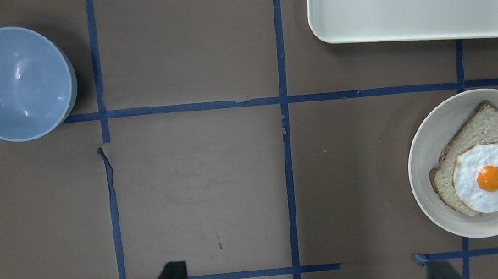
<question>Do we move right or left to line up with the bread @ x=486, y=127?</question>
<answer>right</answer>
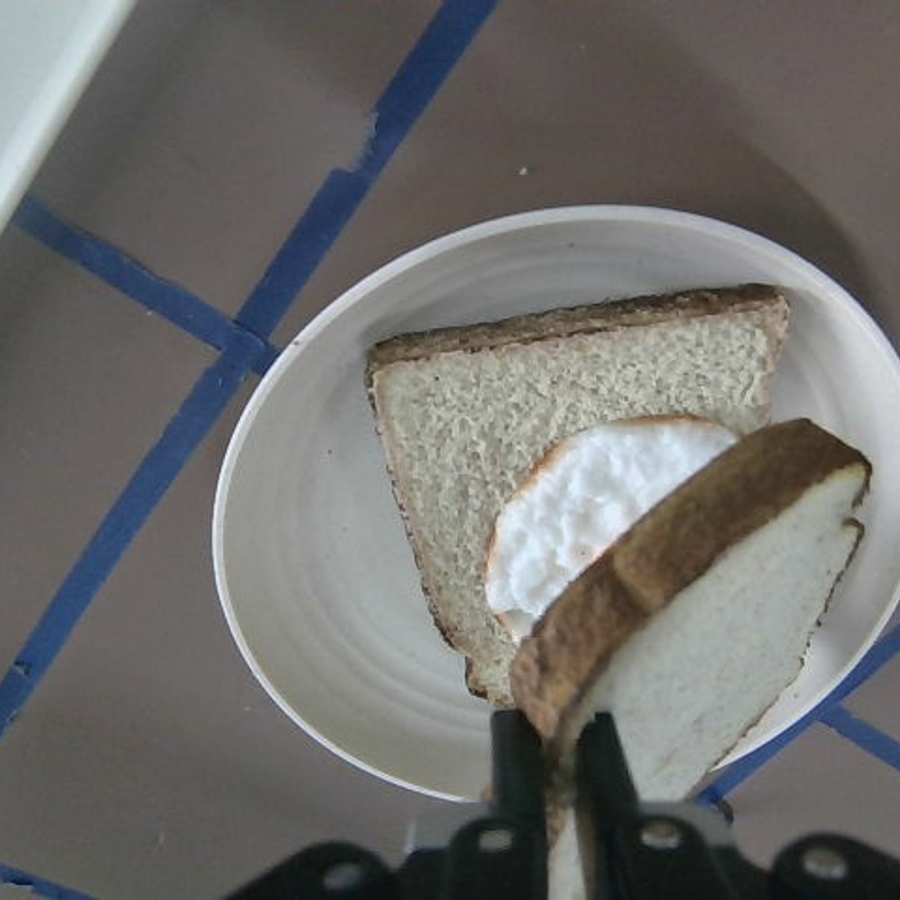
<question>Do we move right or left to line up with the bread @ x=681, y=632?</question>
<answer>right</answer>
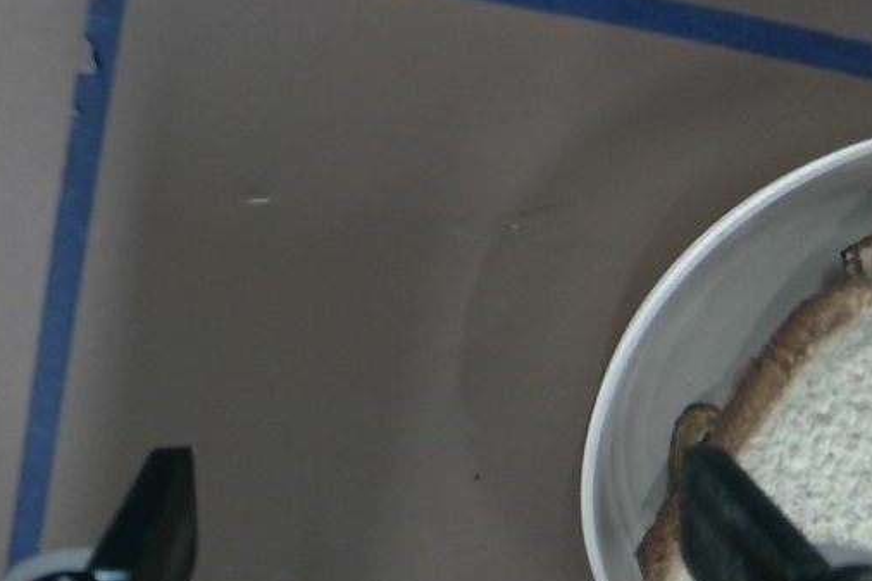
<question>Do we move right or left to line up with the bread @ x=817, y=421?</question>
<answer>right</answer>
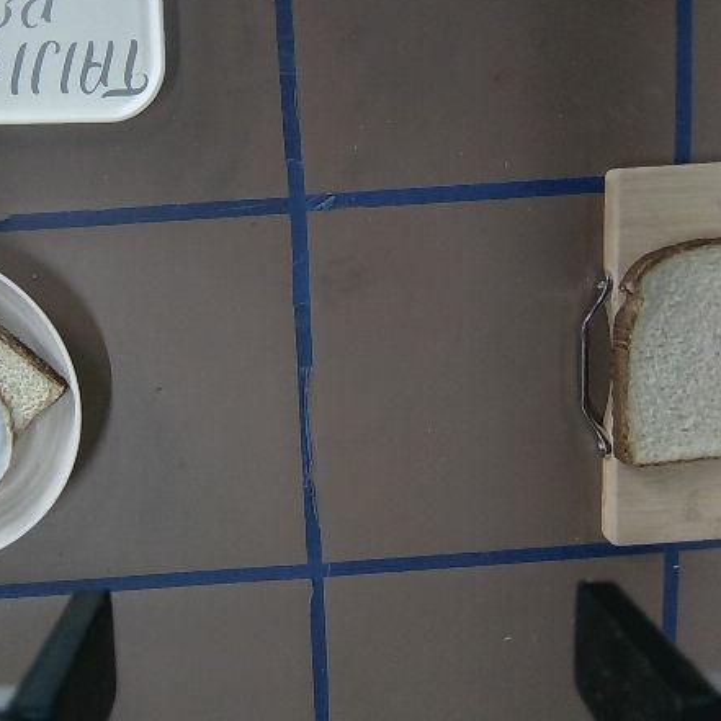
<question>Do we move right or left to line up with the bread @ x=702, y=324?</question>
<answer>right</answer>
